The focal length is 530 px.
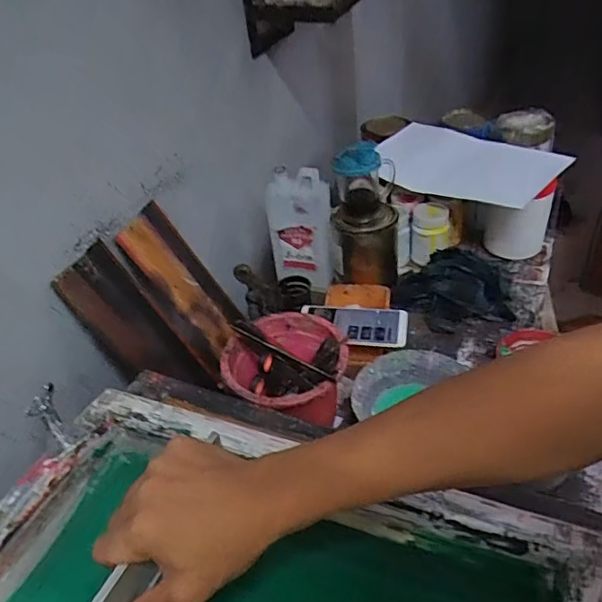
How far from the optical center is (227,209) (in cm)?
99.7

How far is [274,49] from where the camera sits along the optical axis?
96.4 centimetres

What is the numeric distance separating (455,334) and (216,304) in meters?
0.36

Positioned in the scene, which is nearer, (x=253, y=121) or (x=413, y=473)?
(x=413, y=473)

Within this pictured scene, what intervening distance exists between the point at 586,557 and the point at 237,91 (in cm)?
88.7

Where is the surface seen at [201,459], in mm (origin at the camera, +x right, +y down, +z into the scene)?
(-68, 109, 364)

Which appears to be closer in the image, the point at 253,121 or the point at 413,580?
the point at 413,580

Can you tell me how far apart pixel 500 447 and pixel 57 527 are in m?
0.38

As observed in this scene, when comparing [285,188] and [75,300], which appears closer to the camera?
[75,300]

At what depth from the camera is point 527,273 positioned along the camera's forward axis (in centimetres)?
90.6

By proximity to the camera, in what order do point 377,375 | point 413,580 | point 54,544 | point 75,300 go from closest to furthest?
point 413,580, point 54,544, point 75,300, point 377,375

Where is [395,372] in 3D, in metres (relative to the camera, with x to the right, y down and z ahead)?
(0.128, 0.096, 0.716)

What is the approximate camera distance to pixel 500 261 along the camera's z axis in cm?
92.7

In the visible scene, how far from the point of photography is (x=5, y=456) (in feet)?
1.92

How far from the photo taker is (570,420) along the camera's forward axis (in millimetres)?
291

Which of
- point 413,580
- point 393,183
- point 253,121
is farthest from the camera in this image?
point 253,121

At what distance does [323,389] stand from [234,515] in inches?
10.40

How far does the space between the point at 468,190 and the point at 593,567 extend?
29.21 inches

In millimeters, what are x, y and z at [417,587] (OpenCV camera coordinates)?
(88, 217, 402)

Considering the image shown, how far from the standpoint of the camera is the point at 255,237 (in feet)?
3.34

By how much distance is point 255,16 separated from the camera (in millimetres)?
850

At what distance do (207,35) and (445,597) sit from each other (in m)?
0.85

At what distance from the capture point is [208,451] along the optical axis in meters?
0.37
